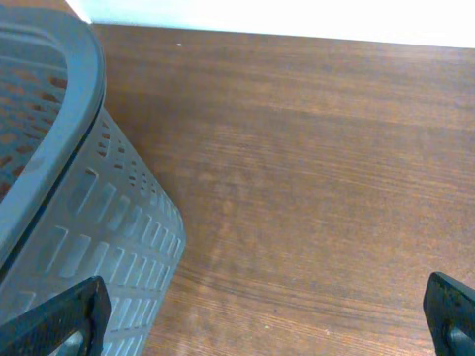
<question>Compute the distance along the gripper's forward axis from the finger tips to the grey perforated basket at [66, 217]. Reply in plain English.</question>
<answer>The approach-axis offset between the TCP and the grey perforated basket at [66, 217] is 7.8 cm.</answer>
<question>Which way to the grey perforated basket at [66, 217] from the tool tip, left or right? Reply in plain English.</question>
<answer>From the hand's current position, the grey perforated basket at [66, 217] is to the left.</answer>
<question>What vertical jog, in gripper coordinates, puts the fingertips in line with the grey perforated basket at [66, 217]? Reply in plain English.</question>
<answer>The up/down offset of the grey perforated basket at [66, 217] from the tool axis, in gripper coordinates, is 2.4 cm down.</answer>
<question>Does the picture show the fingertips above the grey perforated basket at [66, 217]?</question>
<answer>No.</answer>
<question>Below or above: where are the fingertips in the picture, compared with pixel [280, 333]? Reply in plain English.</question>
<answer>The fingertips appear above pixel [280, 333] in the picture.</answer>
